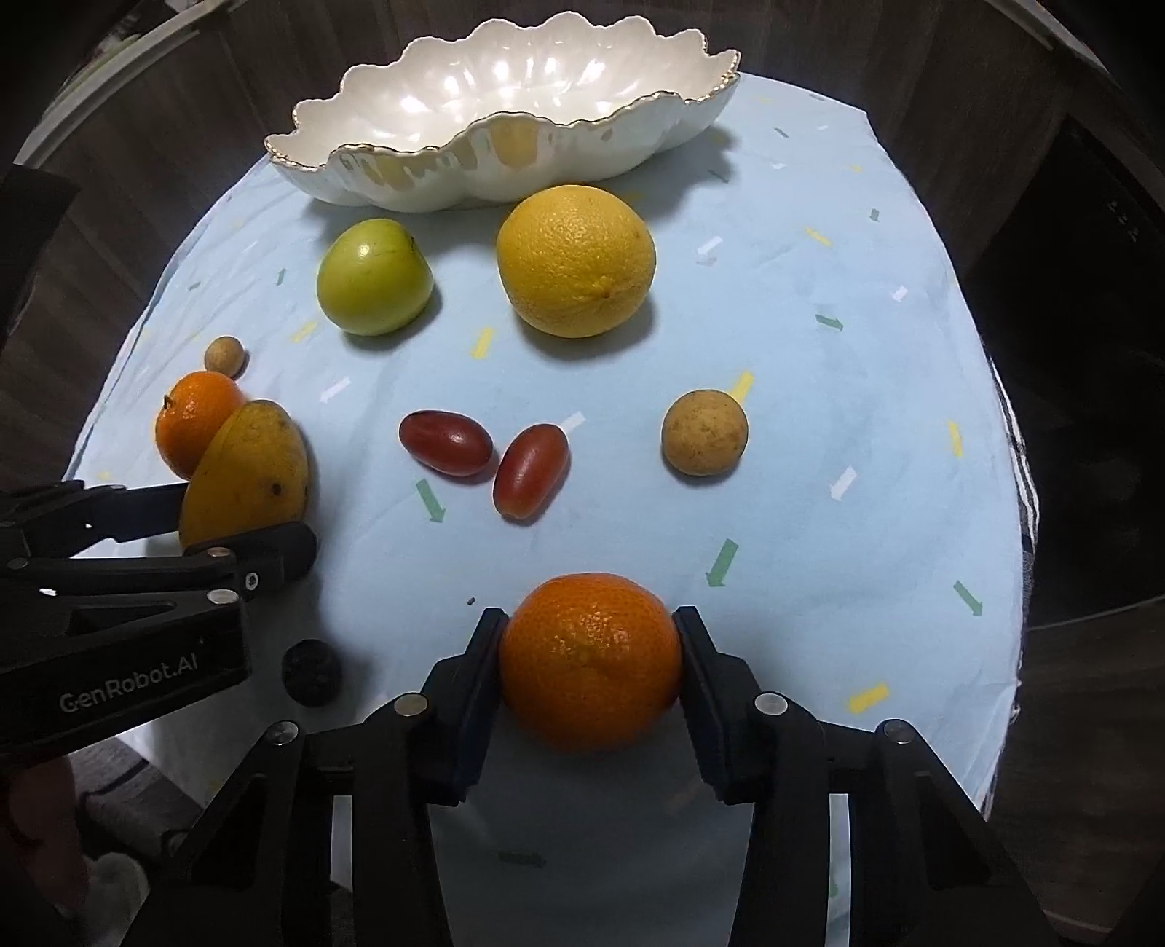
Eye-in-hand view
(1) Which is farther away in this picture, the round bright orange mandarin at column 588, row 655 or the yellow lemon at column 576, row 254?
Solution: The yellow lemon.
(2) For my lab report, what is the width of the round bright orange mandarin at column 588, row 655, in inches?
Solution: My estimate is 1.6 in.
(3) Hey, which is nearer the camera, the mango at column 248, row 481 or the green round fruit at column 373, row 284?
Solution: It looks like the mango is nearer.
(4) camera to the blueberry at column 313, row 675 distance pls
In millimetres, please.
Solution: About 111 mm.
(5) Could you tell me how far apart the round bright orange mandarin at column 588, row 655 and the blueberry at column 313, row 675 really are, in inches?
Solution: Just about 3.5 in.
